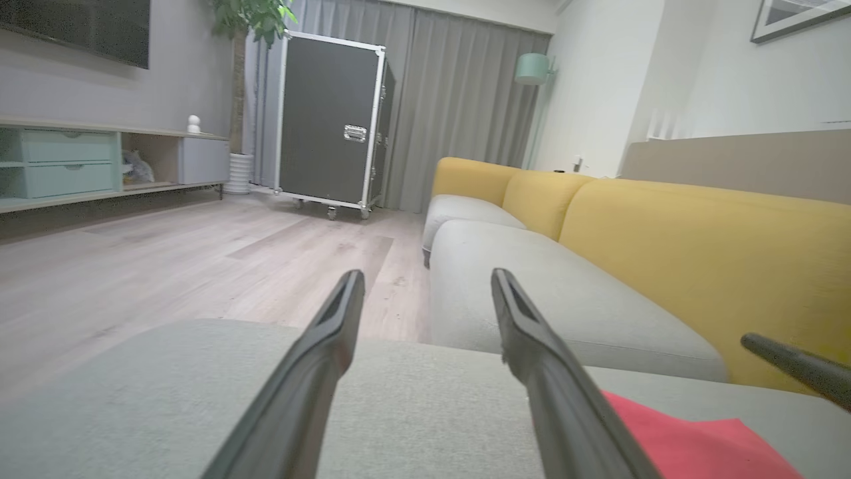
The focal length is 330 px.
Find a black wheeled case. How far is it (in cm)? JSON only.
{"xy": [328, 120], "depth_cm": 237.9}
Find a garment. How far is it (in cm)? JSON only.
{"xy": [692, 446], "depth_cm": 23.4}
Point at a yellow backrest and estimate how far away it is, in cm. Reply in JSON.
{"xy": [697, 253], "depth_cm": 80.2}
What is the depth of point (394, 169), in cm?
355.6
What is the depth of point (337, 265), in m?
1.674
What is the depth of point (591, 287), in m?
0.816
